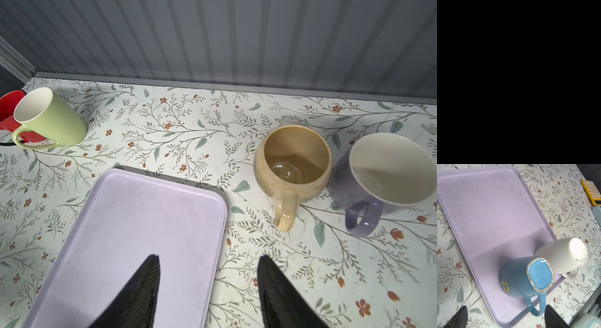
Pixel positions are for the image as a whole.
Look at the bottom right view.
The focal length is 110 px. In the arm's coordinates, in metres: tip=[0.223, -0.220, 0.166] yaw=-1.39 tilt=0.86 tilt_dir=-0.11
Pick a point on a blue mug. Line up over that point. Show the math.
Blue mug: pixel (525, 276)
Spot straight below the gripper: (482, 300)
Offset right in the image ≈ 0.052 m
Offset up in the image ≈ 0.036 m
Image right, in the arm's axes = (cos(yaw), sin(yaw)) = (cos(-1.39), sin(-1.39)) = (0.180, -0.984)
Image up, in the arm's axes = (-sin(yaw), cos(yaw)) = (0.984, 0.180)
Move = offset right · image right + offset up · image up = 0.052 · (0.180, -0.984) + 0.036 · (0.984, 0.180) = (0.045, -0.045) m
Goal = tip + move = (0.223, -0.220) + (0.045, -0.045) = (0.268, -0.265) m
Length of the move = √(0.045² + (-0.045)²) = 0.064 m
Lined up to begin with (within 0.02 m)? 0.064 ≥ 0.02, so no
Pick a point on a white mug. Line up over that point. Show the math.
White mug: pixel (563, 253)
Spot straight below the gripper: (482, 300)
Offset right in the image ≈ 0.152 m
Offset up in the image ≈ 0.084 m
Image right, in the arm's axes = (cos(yaw), sin(yaw)) = (cos(-1.39), sin(-1.39)) = (0.180, -0.984)
Image up, in the arm's axes = (-sin(yaw), cos(yaw)) = (0.984, 0.180)
Move = offset right · image right + offset up · image up = 0.152 · (0.180, -0.984) + 0.084 · (0.984, 0.180) = (0.110, -0.134) m
Goal = tip + move = (0.223, -0.220) + (0.110, -0.134) = (0.333, -0.354) m
Length of the move = √(0.110² + (-0.134)²) = 0.173 m
Lined up to begin with (within 0.02 m)? 0.173 ≥ 0.02, so no
